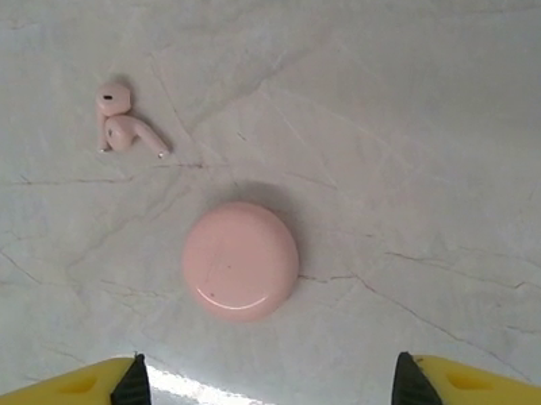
vector from the fingertips to the pink disc, camera axes (x forward, y left, z up), in cm? Answer: (12.4, 1.1, 0.8)
Could you estimate how far the whole earbud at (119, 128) is from the gripper's fingertips in each direction? Please give signed x, y, z in cm, where the axes are x forward, y left, z up. Answer: (14.6, 6.5, 6.0)
